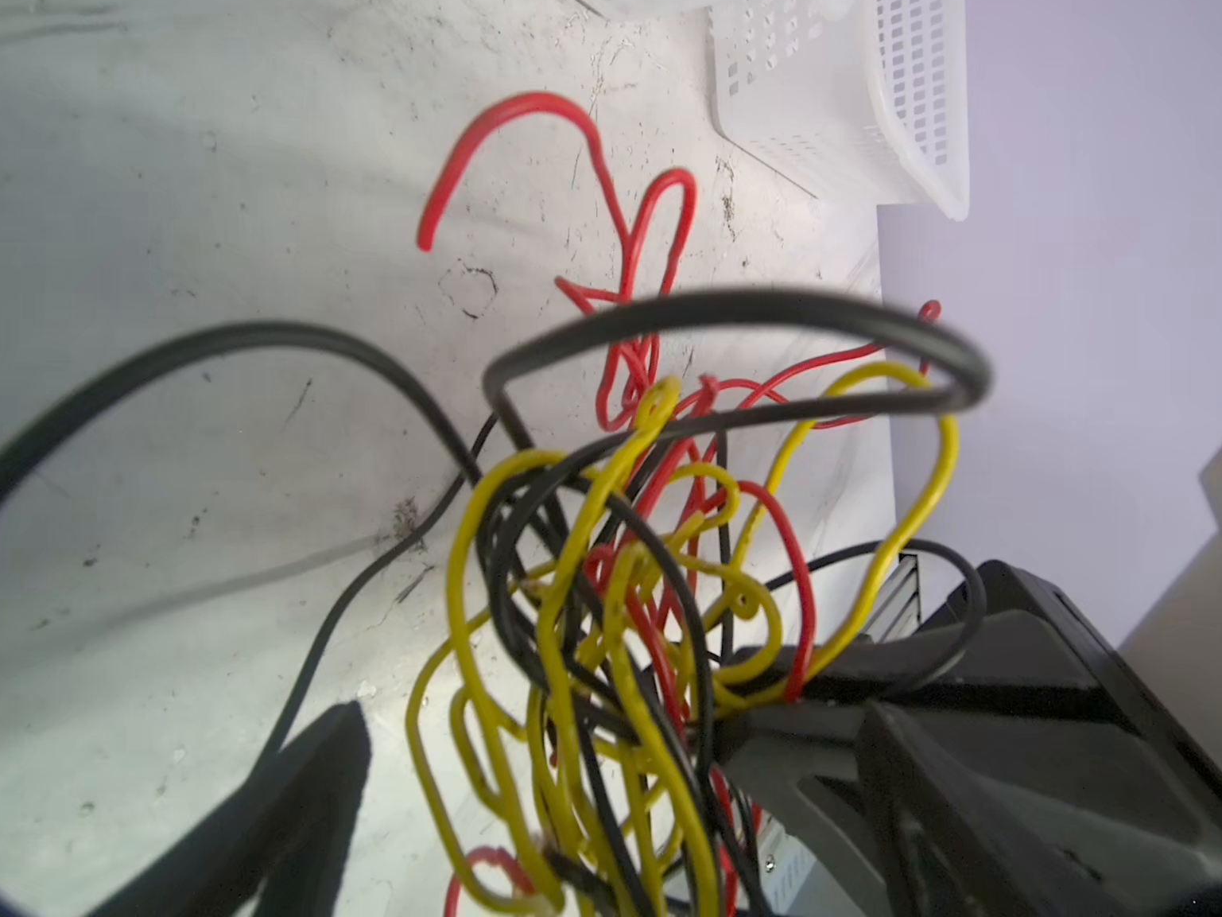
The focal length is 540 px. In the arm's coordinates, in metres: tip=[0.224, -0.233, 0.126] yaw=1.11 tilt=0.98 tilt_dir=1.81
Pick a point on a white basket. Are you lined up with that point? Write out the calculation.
White basket: pixel (840, 99)
Going straight down, the gripper lands at: (603, 739)
Gap right in the picture ≈ 0.188 m
Gap up in the picture ≈ 0.220 m
Picture right, in the arm's axes = (cos(yaw), sin(yaw)) = (cos(1.11), sin(1.11)) = (0.445, 0.896)
Picture up, in the arm's axes = (-sin(yaw), cos(yaw)) = (-0.896, 0.445)
Move = gap right × picture right + gap up × picture up = 0.188 × (0.445, 0.896) + 0.220 × (-0.896, 0.445) = (-0.113, 0.266) m
Target = tip + move = (0.224, -0.233) + (-0.113, 0.266) = (0.111, 0.033) m
Length of the move = √((-0.113)² + 0.266²) = 0.289 m
Lined up (within 0.02 m)? 0.289 ≥ 0.02, so no
